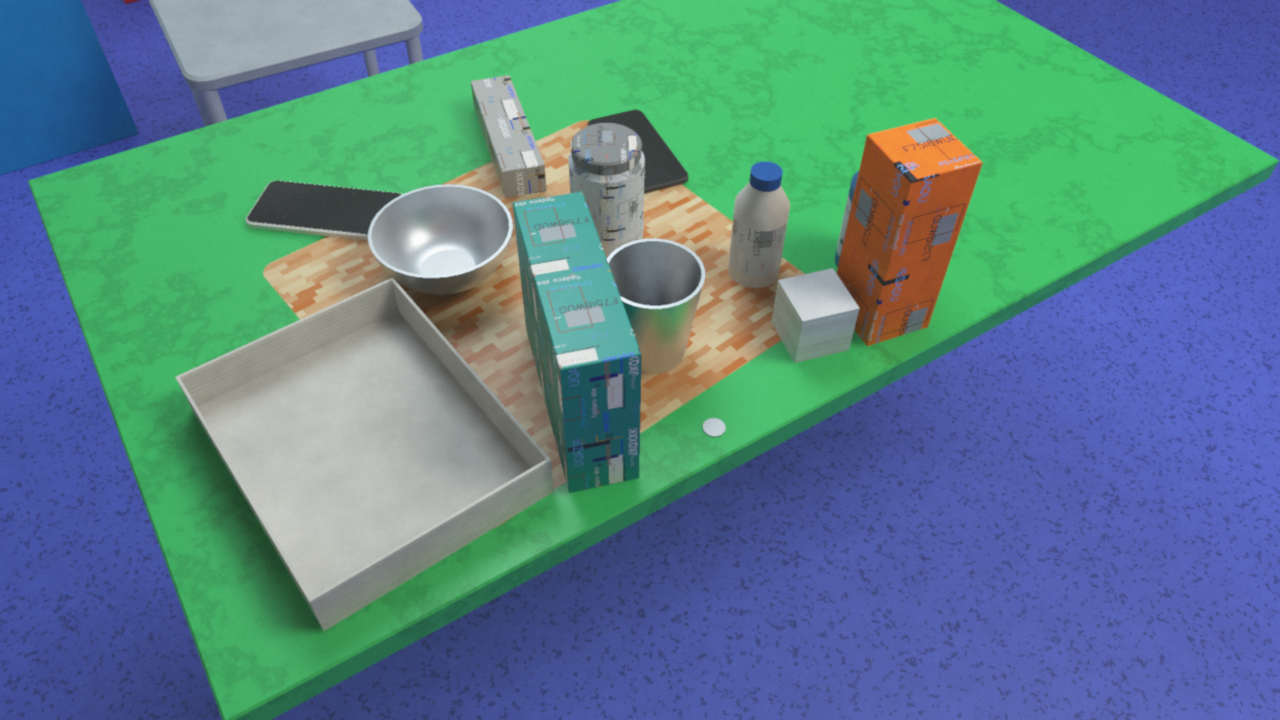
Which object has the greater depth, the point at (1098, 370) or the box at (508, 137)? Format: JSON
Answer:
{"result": "point at (1098, 370)"}
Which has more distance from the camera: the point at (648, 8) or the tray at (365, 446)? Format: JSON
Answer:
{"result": "point at (648, 8)"}
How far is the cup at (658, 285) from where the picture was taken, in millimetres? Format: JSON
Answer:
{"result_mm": 910}
